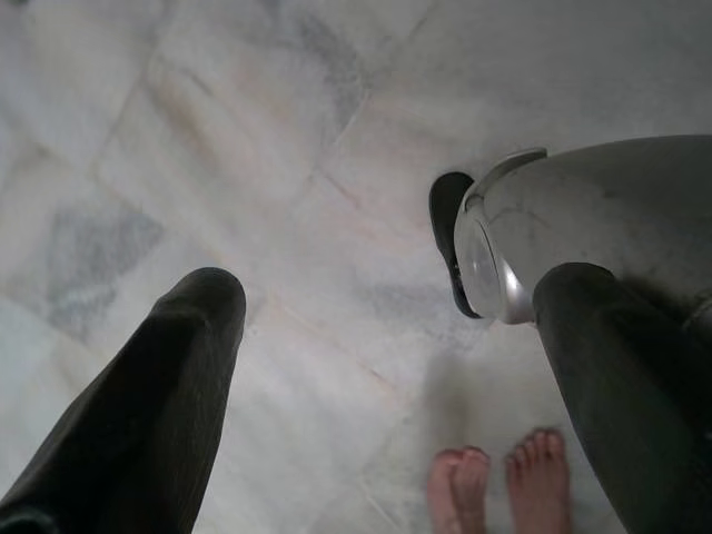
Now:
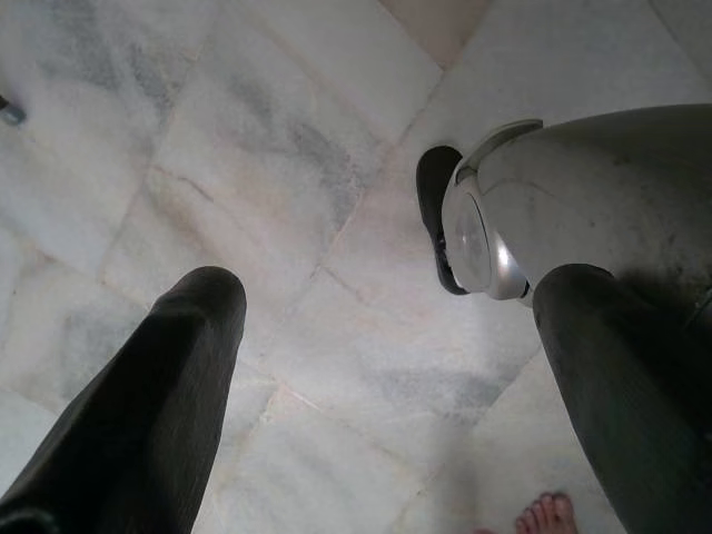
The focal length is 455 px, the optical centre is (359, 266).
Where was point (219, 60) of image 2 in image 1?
out of view
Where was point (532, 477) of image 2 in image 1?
[525, 410]
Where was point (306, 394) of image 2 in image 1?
[296, 308]
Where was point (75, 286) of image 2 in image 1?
[67, 182]
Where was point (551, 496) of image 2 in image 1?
[544, 432]
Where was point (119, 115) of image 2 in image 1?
[124, 0]
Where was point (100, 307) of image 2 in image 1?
[92, 205]
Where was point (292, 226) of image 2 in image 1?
[292, 125]
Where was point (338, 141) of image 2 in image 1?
[345, 37]
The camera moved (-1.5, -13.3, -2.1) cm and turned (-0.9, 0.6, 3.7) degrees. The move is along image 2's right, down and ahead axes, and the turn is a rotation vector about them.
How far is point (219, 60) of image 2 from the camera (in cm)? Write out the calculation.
In image 1: out of view, so can't triangulate
Depth by eye ~ 57.1 cm
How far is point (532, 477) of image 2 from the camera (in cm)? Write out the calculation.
In image 1: (525, 410)
Lens distortion: small
Corrected for the turn = (525, 410) rotated by (0.9, -0.6, -3.7) degrees = (527, 391)
Parallax in y = 391 - 477 = -86 px
Pixels from centre = 391 - 266 = 125 px
Depth = (focal length * move down - pixels from centre * move ahead) / parallax = (455 * (-13.3) - 125 * (-2.1)) / (-86) = (-6051.5 - (-262.5)) / (-86) = -5789 / (-86) = 67.3 cm
